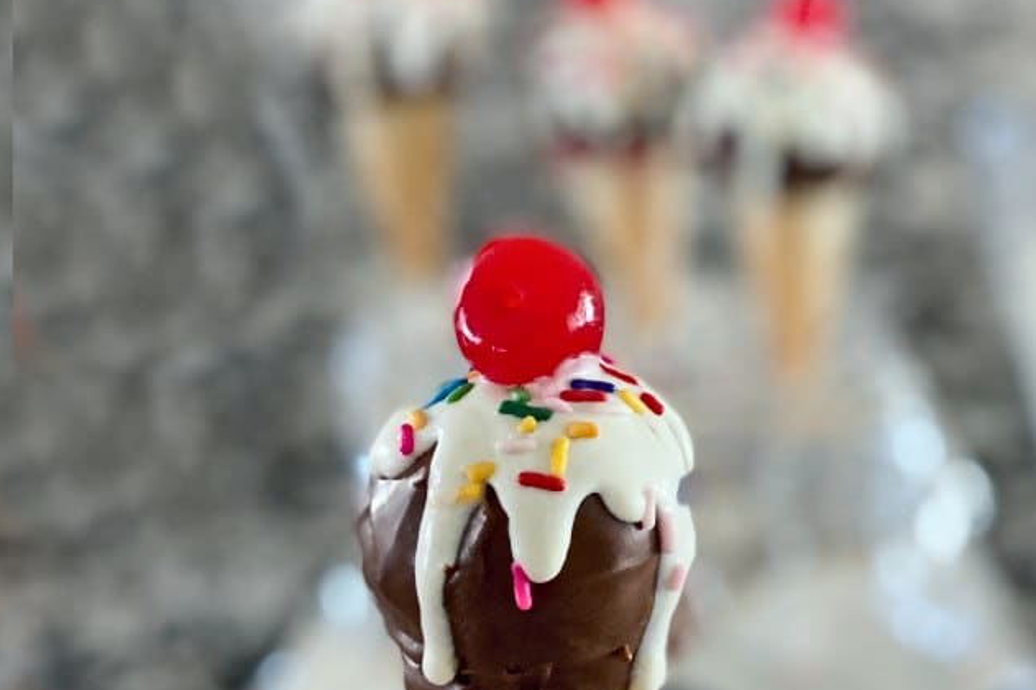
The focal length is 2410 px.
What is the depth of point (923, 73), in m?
0.84
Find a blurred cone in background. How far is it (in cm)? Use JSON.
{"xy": [398, 64], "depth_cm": 67.2}
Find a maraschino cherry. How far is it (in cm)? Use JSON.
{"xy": [527, 309], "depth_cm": 31.0}
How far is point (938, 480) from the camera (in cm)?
66.8
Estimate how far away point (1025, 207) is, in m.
0.79
